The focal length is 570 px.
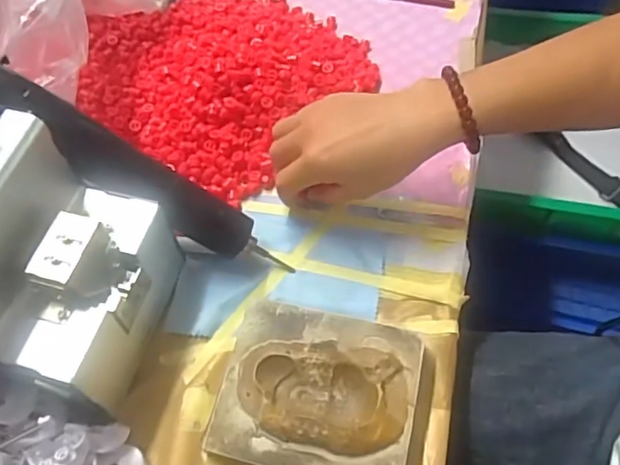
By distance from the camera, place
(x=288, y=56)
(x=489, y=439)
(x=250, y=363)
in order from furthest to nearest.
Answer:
(x=288, y=56)
(x=489, y=439)
(x=250, y=363)

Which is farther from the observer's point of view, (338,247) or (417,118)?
(338,247)

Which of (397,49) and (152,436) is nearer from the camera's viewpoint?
(152,436)

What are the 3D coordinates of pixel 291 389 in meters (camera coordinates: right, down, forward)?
(-0.012, 0.097, 0.350)

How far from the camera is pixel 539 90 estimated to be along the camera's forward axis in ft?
1.245

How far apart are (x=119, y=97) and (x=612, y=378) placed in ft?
1.460

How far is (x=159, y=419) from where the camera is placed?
360 millimetres

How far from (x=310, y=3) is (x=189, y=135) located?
0.223 metres

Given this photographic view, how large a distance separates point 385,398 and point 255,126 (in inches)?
9.80

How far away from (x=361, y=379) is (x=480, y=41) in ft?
1.156

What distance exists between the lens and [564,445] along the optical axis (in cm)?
39.3

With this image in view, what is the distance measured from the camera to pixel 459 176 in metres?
0.458

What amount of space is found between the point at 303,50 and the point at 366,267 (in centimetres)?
21.3

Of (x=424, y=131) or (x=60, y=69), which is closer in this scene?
(x=424, y=131)

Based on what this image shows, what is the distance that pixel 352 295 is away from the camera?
405 mm

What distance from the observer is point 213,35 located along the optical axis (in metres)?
0.520

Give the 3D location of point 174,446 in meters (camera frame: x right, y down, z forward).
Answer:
(-0.084, 0.133, 0.346)

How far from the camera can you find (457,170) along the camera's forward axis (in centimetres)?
46.0

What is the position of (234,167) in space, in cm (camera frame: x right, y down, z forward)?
(-6.0, -5.2, 45.9)

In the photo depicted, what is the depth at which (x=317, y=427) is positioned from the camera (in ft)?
1.062

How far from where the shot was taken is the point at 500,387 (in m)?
0.409

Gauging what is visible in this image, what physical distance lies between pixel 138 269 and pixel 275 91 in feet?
0.666

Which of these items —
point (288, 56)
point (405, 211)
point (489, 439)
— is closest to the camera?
point (489, 439)
